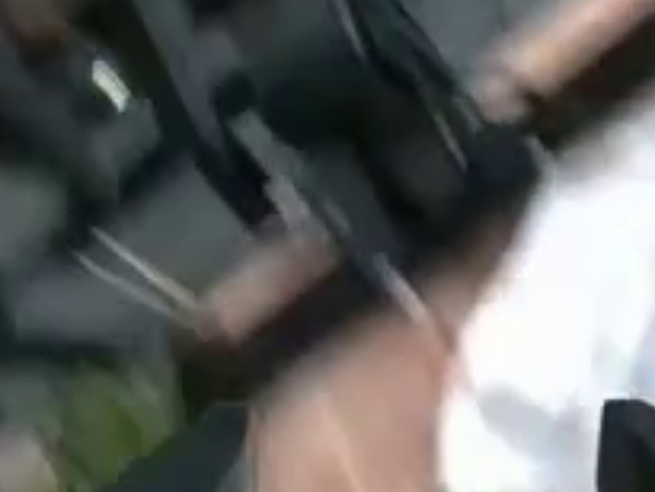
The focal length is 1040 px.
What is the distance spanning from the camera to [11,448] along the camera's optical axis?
58.7 cm

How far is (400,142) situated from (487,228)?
7.0 centimetres

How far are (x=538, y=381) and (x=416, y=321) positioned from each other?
4.96 inches

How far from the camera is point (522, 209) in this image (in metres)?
0.581

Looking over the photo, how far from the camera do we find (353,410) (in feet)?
1.760

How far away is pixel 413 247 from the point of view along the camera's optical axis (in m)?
0.593

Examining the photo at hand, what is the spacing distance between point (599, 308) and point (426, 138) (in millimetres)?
162

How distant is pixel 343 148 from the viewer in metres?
0.585

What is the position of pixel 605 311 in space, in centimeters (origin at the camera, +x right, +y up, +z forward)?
(12.3, -2.9, 45.4)

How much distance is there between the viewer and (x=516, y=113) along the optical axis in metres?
0.617

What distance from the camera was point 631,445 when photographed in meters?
0.095

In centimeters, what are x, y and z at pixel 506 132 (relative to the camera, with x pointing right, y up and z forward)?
(10.4, 6.5, 59.9)

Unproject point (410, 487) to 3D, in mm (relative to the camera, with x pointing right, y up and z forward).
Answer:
(38, -109, 466)

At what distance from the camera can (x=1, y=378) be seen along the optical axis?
582mm

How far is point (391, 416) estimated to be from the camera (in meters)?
0.513
